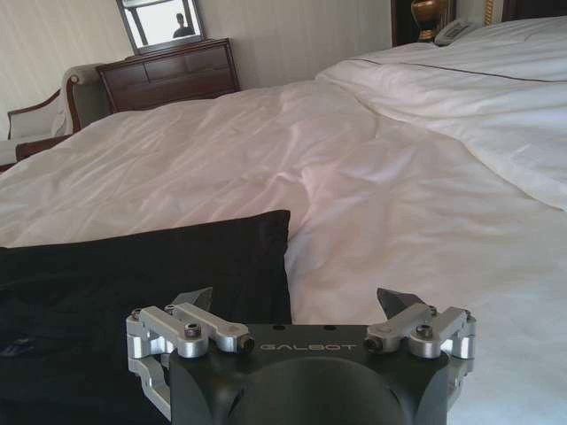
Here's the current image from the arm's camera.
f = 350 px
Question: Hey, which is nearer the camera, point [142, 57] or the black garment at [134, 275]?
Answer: The black garment at [134, 275].

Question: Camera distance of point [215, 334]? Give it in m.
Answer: Roughly 0.128m.

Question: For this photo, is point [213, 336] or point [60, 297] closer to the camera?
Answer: Point [213, 336].

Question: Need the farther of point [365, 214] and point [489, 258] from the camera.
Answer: Point [365, 214].

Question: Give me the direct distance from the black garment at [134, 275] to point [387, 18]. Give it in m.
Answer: Roughly 3.774m.

